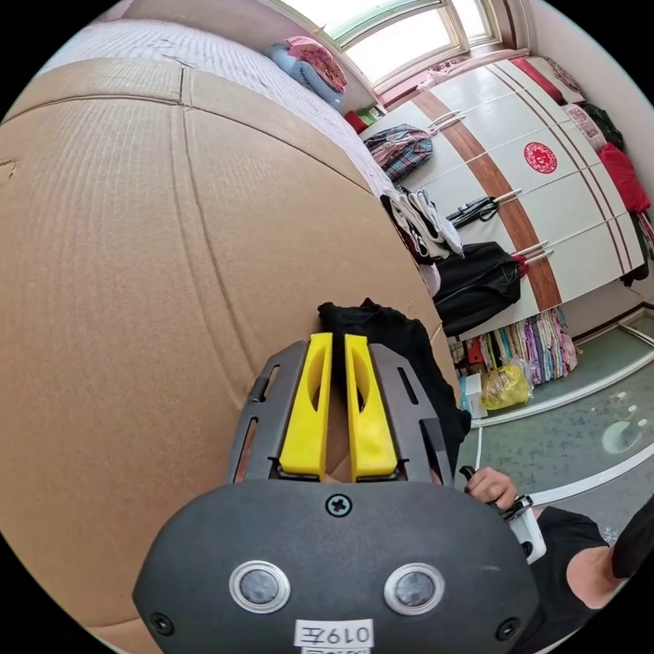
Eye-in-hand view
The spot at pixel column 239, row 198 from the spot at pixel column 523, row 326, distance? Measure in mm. It comes to 2713 mm.
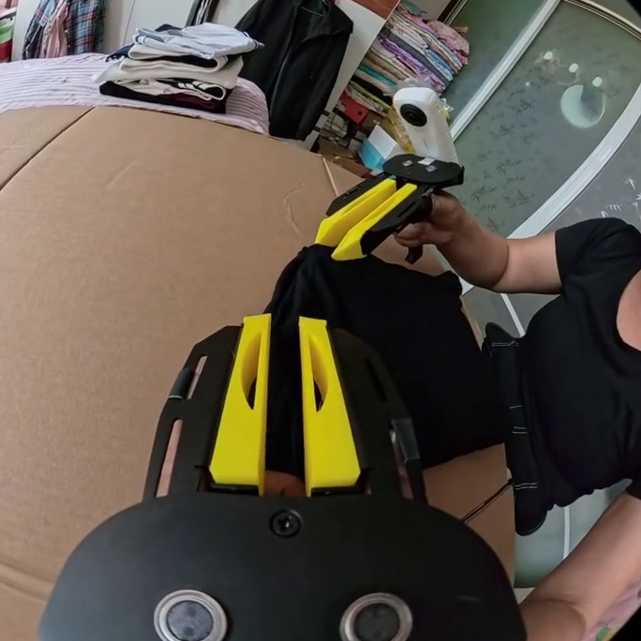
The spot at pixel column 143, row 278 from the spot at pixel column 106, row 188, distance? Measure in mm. It comes to 184 mm.
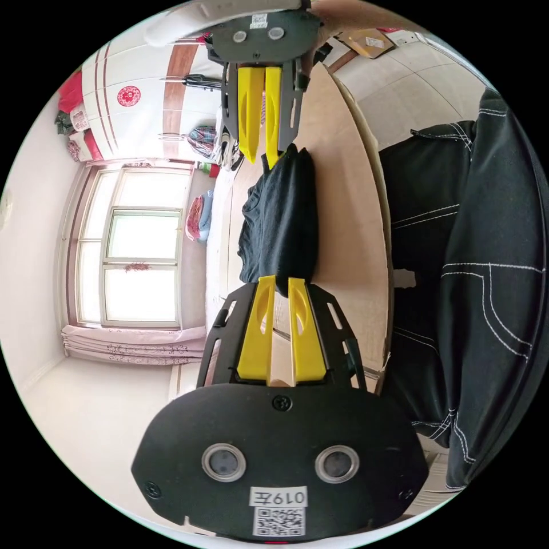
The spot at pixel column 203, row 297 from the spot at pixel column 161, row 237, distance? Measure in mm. It comes to 1526 mm.
